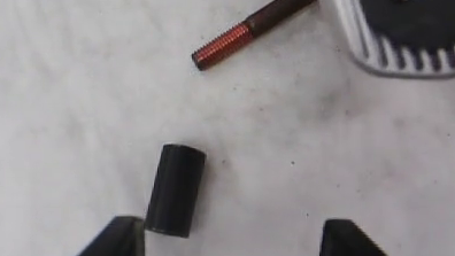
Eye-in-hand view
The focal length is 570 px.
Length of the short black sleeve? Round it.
around 3 cm
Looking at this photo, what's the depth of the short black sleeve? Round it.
About 21 cm from the camera.
